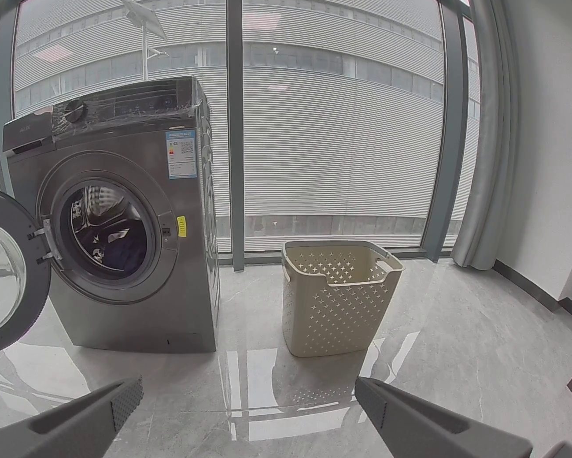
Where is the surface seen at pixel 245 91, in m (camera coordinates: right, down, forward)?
(-0.183, -0.722, 1.109)

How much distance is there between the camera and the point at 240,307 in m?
0.97

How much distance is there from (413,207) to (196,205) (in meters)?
1.63

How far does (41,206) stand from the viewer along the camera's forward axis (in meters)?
0.42

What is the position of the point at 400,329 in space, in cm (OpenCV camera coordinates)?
(51.9, 42.1, 91.2)

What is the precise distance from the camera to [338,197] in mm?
1472

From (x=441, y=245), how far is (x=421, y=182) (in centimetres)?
50.2

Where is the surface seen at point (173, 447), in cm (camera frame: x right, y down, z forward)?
(-26.4, 54.9, 36.7)

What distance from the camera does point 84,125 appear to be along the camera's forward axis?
1.287ft

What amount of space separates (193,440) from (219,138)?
1297 millimetres

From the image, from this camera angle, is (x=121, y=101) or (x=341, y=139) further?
(x=341, y=139)

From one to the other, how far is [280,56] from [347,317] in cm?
126.9

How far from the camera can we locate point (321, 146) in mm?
1327

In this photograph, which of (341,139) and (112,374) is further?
(341,139)

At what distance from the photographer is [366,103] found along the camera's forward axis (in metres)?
1.30

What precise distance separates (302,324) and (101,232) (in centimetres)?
68.8

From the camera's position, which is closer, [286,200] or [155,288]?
[155,288]

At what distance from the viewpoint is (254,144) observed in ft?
4.00

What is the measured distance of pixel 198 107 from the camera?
0.48m

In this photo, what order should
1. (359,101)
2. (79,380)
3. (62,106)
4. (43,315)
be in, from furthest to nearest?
(359,101)
(43,315)
(79,380)
(62,106)

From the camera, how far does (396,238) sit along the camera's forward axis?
1710 millimetres

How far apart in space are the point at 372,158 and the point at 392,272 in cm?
98.3

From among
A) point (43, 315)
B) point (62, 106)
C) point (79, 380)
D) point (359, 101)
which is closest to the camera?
point (62, 106)
